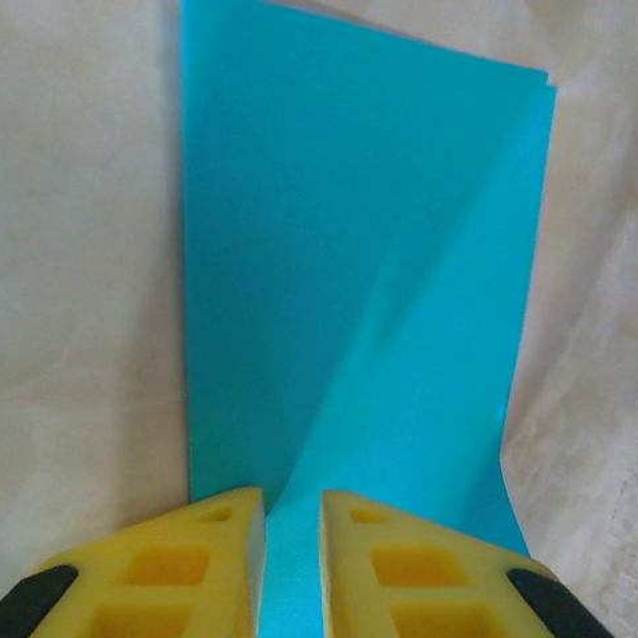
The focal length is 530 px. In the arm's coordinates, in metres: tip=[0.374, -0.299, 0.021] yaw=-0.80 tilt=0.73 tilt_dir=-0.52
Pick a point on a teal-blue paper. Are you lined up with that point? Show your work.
Teal-blue paper: at (364, 165)
Going straight down, the gripper lands at: (277, 504)
Offset right in the picture ≈ 0.018 m
Offset up in the picture ≈ 0.060 m
Picture right, in the arm's axes = (cos(yaw), sin(yaw)) = (cos(-0.80), sin(-0.80)) = (0.697, -0.717)
Picture up, in the arm's axes = (-sin(yaw), cos(yaw)) = (0.717, 0.697)
Move = offset right × picture right + offset up × picture up = 0.018 × (0.697, -0.717) + 0.060 × (0.717, 0.697) = (0.056, 0.029) m
Target = tip + move = (0.374, -0.299) + (0.056, 0.029) = (0.430, -0.270) m
Distance to move = √(0.056² + 0.029²) = 0.063 m
Lined up (within 0.02 m)? 0.063 ≥ 0.02, so no
